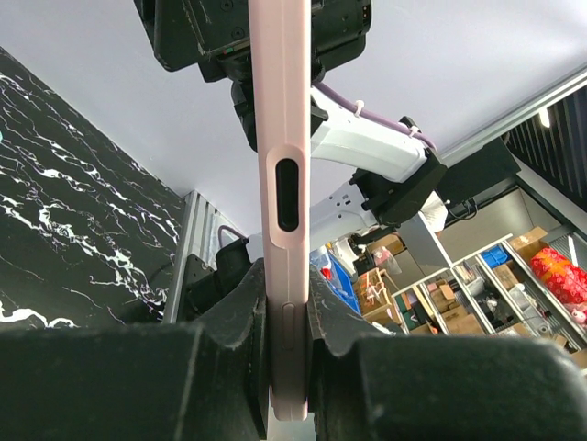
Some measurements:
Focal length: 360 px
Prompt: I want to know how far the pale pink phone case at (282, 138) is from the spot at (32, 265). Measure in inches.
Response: 17.8 in.

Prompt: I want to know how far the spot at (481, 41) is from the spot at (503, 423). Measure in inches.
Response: 33.8 in.

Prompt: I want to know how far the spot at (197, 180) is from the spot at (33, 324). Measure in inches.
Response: 20.0 in.

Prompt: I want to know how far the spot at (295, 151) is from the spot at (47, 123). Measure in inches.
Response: 24.5 in.

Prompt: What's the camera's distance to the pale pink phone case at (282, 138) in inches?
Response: 3.1 in.

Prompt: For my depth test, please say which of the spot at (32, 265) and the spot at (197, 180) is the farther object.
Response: The spot at (197, 180).

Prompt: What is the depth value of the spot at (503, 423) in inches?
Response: 1.2 in.

